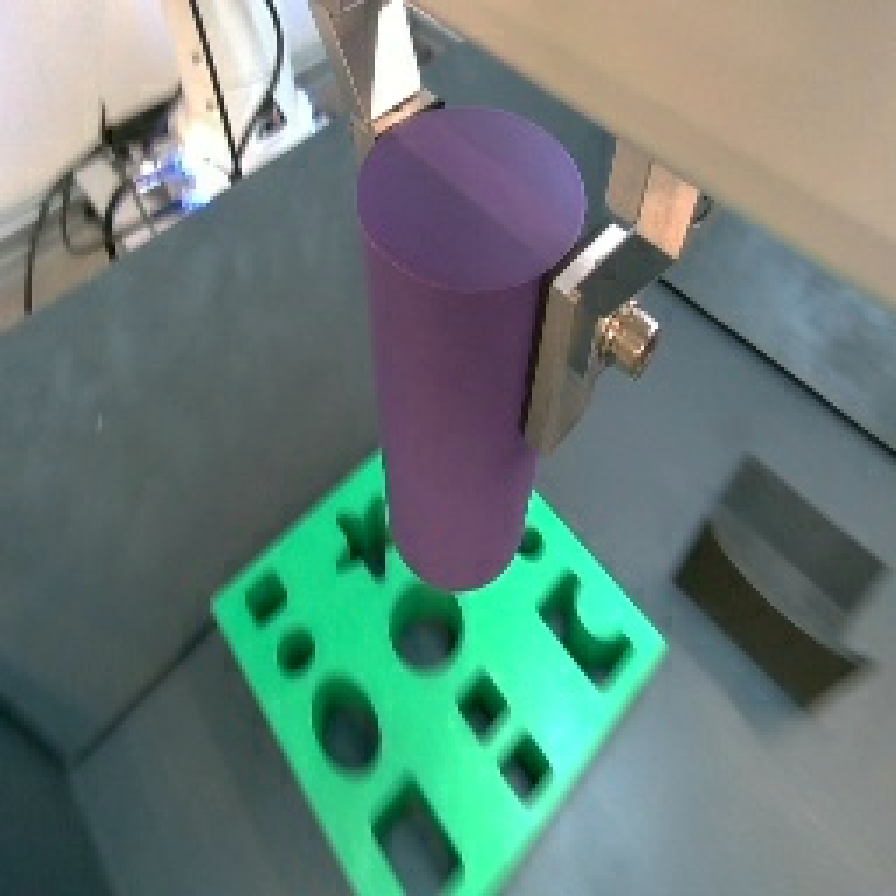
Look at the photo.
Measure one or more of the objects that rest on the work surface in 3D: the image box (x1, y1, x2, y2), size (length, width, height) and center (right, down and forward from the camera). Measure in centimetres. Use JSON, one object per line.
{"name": "dark gray curved block", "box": [676, 458, 882, 707], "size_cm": [11.8, 11.7, 6.4], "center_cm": [27.0, 7.0, 44.0]}

